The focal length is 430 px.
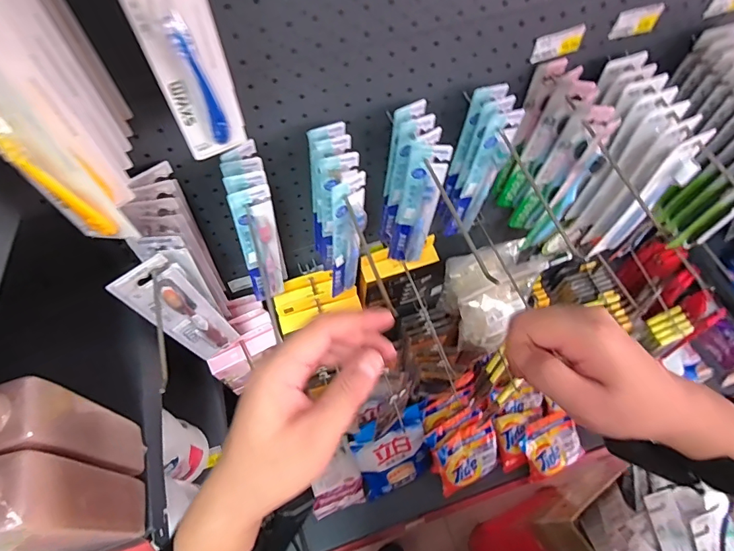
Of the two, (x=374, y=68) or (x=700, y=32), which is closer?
(x=374, y=68)

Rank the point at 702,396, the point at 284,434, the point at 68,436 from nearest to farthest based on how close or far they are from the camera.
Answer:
the point at 284,434 → the point at 702,396 → the point at 68,436

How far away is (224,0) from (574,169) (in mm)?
436

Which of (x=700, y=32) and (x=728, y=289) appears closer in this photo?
(x=700, y=32)

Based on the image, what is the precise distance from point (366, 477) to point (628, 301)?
2.767ft

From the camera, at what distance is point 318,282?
0.715 m

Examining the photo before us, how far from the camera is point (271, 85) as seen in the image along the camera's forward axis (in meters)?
0.445

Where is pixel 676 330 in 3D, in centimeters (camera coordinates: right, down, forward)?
(69.0, 12.2, 99.7)

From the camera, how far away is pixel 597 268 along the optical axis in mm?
1023

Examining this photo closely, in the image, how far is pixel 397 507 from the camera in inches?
53.52

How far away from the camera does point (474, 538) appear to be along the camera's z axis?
1493 millimetres

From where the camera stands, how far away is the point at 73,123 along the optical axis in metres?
0.290

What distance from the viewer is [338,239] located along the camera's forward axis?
20.51 inches

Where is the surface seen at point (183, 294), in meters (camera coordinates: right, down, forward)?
(-0.205, 0.022, 0.476)

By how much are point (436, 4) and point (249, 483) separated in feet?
1.502

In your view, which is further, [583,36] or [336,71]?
[583,36]

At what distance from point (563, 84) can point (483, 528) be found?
57.55 inches

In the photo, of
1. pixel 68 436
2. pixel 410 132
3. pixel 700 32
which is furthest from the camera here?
pixel 700 32

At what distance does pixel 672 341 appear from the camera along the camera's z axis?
1.002 m

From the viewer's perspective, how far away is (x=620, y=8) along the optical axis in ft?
1.667

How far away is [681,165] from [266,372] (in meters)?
0.540

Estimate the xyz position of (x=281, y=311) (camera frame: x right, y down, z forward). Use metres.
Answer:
(-0.137, 0.058, 0.684)

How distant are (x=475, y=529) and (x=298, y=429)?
152.8 cm
